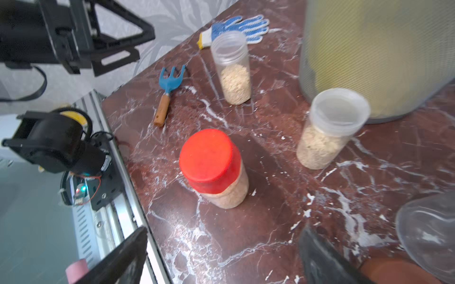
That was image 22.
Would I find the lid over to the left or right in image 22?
right
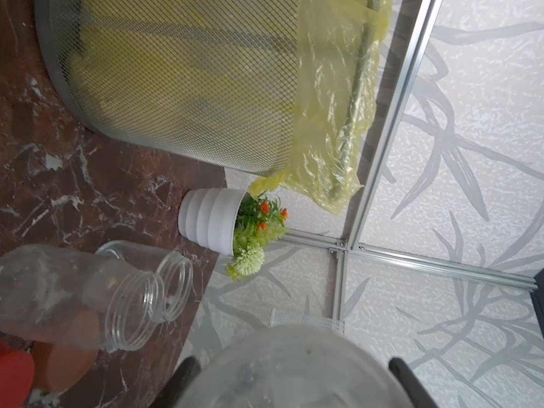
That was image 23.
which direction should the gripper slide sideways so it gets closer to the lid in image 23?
left
